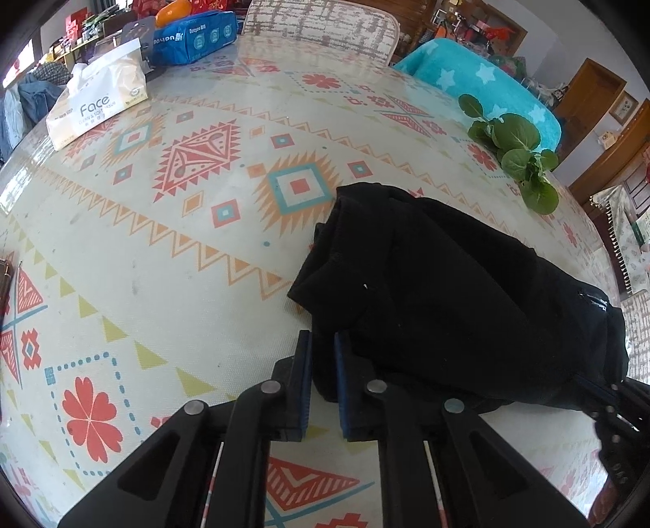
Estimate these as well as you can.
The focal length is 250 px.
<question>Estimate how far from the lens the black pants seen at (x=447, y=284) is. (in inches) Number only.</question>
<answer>5.3</answer>
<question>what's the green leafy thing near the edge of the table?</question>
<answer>a plant</answer>
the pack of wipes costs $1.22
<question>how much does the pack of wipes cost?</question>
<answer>the pack of wipes costs $1.22.</answer>
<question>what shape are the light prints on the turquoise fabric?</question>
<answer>stars</answer>
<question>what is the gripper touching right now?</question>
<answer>a black piece of fabric</answer>
